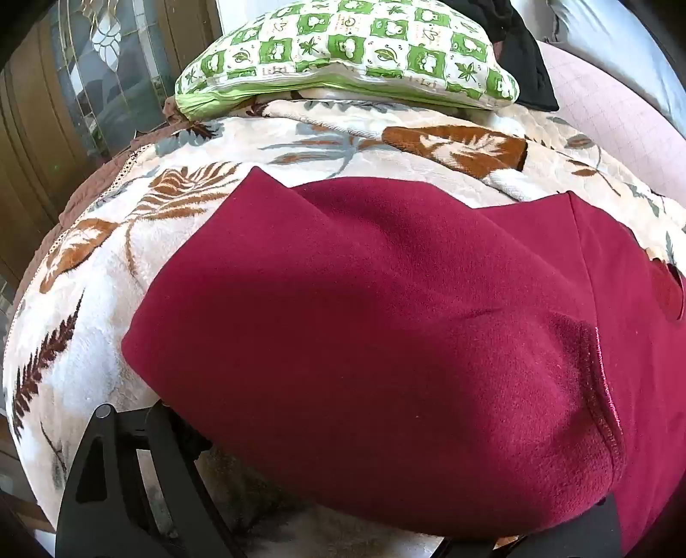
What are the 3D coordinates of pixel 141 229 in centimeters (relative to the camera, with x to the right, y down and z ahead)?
(-12.1, -3.2, 12.5)

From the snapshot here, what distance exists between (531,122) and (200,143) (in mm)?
482

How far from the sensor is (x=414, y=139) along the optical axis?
0.207 meters

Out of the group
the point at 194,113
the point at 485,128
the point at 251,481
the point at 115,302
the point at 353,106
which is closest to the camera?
the point at 251,481

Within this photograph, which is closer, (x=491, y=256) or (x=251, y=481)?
(x=251, y=481)

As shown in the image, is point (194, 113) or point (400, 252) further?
point (194, 113)

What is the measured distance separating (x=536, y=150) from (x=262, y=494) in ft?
1.144

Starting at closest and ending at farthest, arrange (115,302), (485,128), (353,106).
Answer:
(115,302)
(485,128)
(353,106)

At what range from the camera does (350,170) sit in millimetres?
204

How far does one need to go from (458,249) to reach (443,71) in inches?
9.98

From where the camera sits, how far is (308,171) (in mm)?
206

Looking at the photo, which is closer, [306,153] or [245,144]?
[306,153]

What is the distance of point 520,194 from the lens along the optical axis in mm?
168

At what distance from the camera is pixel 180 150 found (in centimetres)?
28.4

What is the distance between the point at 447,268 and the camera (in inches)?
4.20

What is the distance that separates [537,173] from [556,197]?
7.6cm

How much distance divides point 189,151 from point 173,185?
0.121m

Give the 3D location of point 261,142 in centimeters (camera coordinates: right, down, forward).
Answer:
(-8.9, -15.9, 26.3)

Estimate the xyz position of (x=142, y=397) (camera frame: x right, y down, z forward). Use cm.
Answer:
(-9.3, 5.5, 9.0)

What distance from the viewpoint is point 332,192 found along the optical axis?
13.1 centimetres

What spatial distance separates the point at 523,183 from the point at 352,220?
161mm

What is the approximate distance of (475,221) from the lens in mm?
114

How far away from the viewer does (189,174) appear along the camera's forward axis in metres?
0.230
